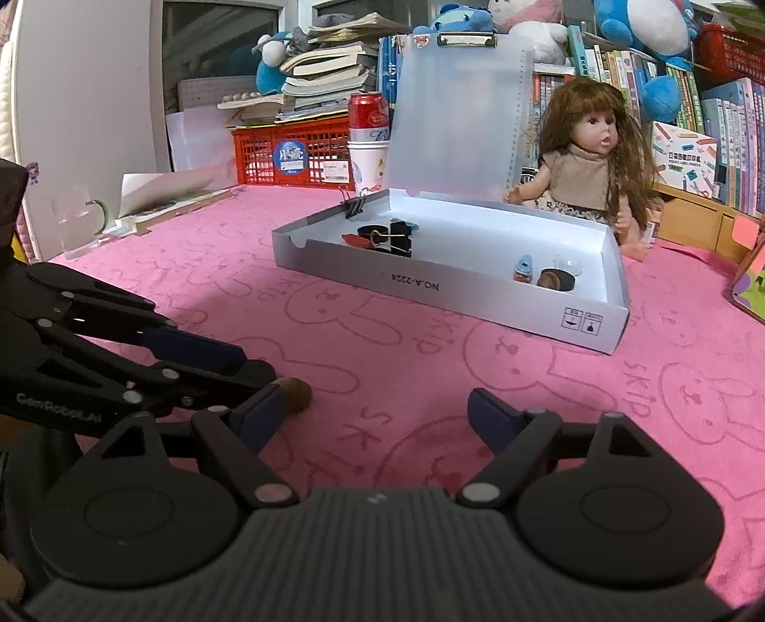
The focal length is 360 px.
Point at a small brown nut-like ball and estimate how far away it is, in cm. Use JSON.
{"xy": [299, 392], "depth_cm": 16.6}
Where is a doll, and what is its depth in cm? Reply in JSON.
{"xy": [596, 162], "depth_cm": 37.2}
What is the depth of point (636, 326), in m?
0.227
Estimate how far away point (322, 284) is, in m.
0.291
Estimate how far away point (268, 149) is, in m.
0.716
